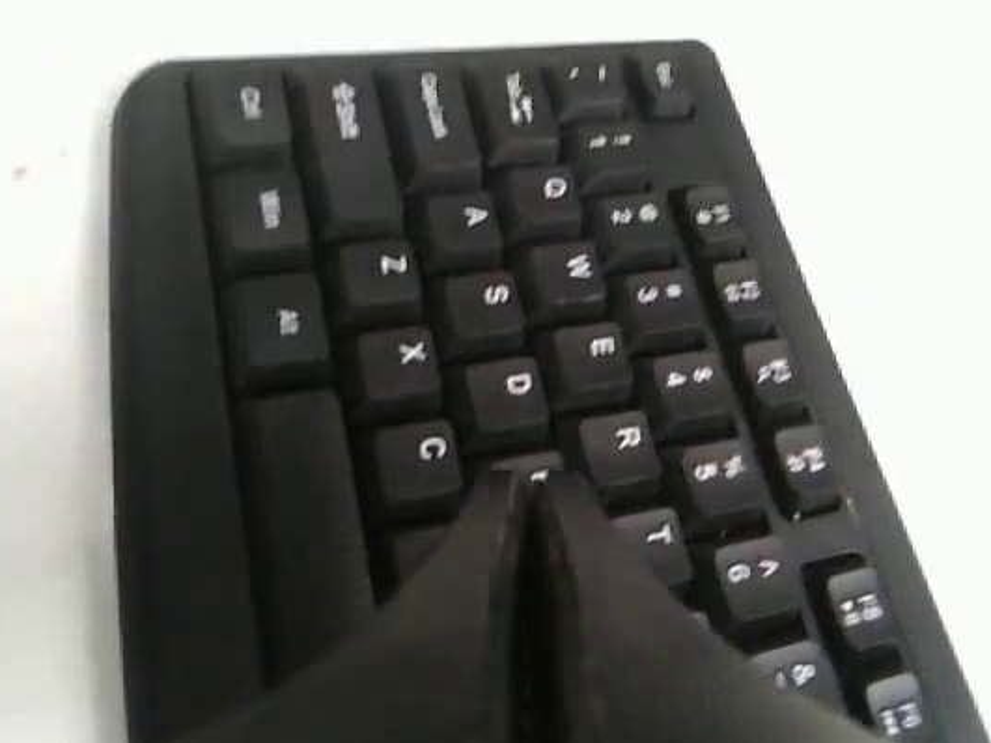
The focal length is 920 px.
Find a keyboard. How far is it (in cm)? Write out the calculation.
Pixel: (409, 273)
Edges: (114, 446), (860, 427)
Size in pixels = √((860 - 114)² + (446 - 427)²) = 746 px
Physical size ≈ 14.6 cm
Distance from the camera = focal length × physical size / size in pixels = 920 × 14.6 / 746 = 18.0 cm
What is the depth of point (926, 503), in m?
0.211
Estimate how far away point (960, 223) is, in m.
0.251
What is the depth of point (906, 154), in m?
0.257
